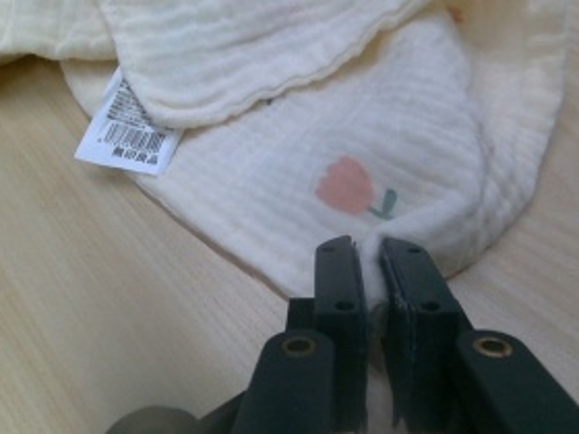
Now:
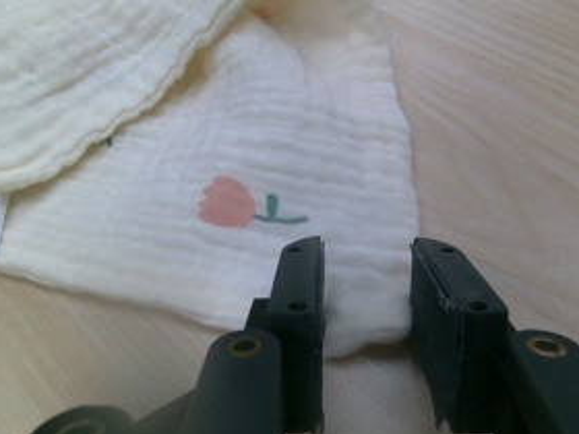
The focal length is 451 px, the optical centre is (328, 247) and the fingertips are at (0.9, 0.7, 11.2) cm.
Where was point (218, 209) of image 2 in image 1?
[334, 190]
